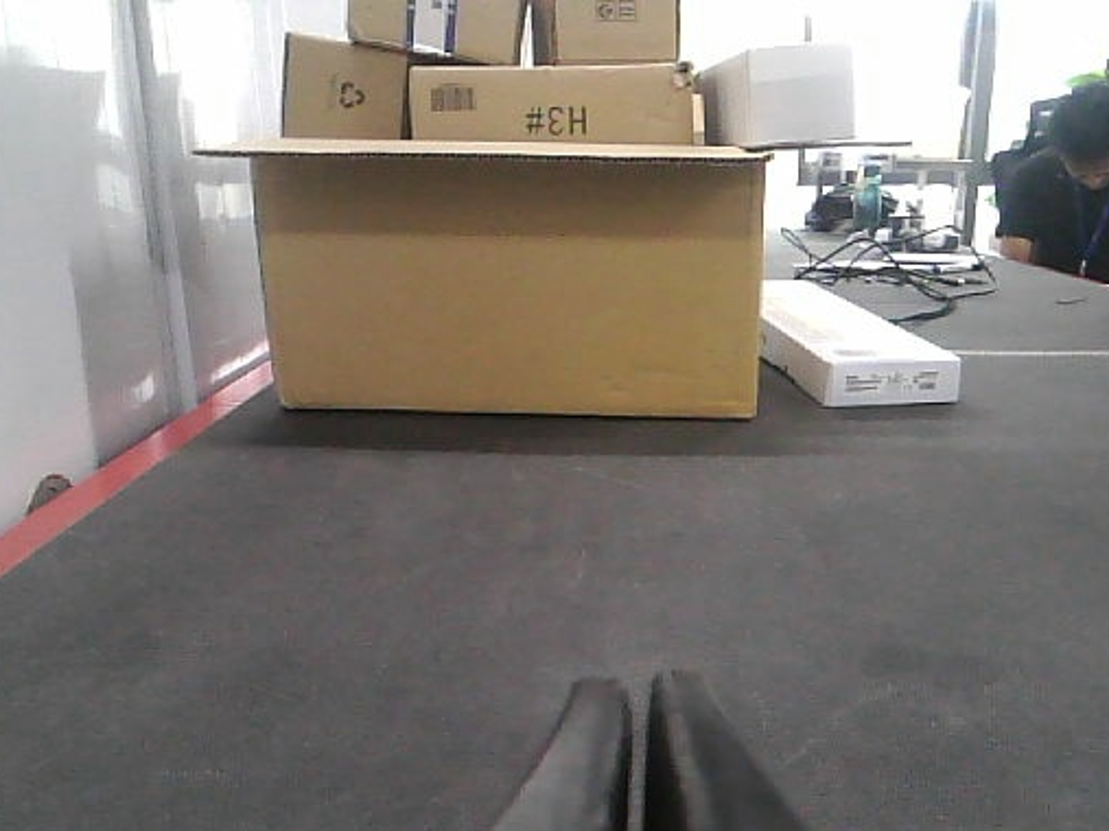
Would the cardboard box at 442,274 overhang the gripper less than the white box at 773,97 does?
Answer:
no
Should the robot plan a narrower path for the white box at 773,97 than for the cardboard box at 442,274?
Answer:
yes
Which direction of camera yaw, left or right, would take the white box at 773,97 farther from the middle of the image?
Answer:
left
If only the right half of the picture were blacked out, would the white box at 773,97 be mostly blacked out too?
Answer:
yes
